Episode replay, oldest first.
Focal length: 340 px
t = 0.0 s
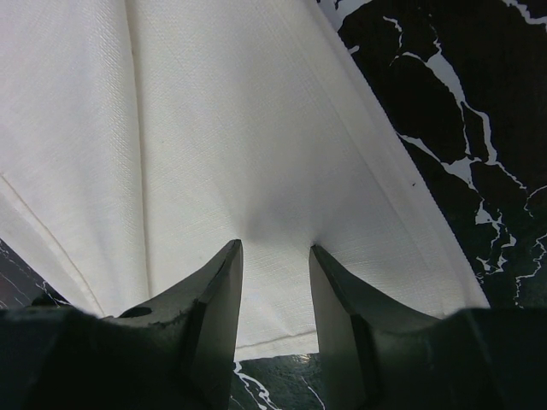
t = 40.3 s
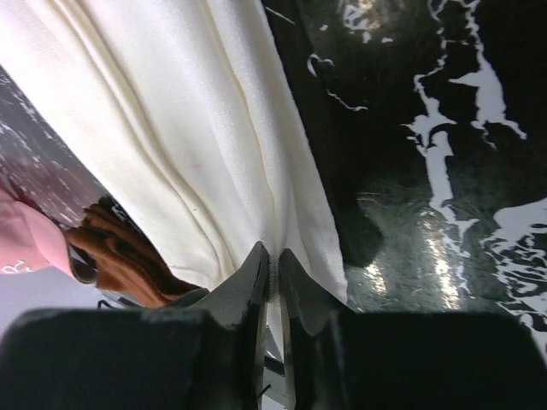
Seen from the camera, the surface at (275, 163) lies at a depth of 13 cm.
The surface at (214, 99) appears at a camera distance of 12 cm.
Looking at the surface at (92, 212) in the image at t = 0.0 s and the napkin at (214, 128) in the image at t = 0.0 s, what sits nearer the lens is the napkin at (214, 128) in the image at t = 0.0 s.
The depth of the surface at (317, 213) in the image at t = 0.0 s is 14 cm.
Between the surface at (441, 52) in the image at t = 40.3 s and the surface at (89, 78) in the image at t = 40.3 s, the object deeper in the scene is the surface at (89, 78) in the image at t = 40.3 s.
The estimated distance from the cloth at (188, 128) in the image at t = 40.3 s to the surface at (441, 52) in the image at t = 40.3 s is 10 cm.
